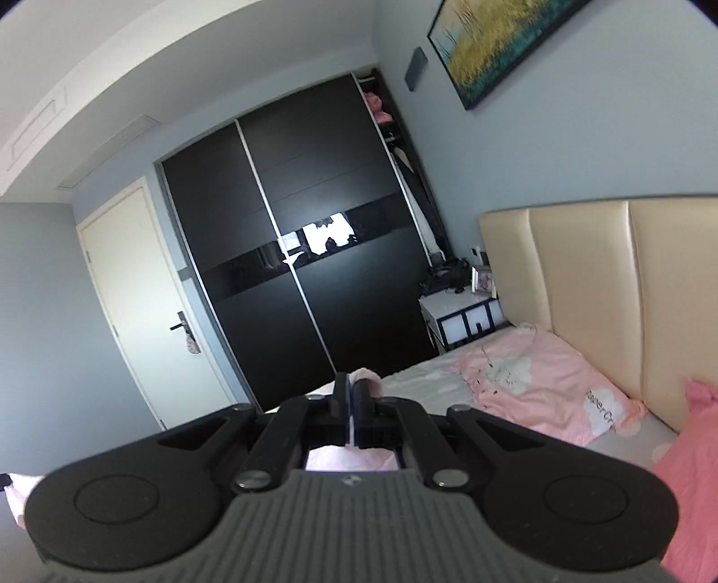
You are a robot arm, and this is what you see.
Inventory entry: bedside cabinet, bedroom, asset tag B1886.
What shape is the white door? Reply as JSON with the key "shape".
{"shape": "rectangular"}
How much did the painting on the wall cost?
The photo can't show what the painting cost, so I can't tell.
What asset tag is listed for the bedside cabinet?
The asset tag listed for the bedside cabinet is B1886.
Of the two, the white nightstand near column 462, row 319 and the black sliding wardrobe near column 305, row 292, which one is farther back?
the black sliding wardrobe
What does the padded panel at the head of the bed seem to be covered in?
It seems to be covered in leather or a leather-like material.
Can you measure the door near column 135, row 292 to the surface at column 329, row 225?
about 158 centimeters
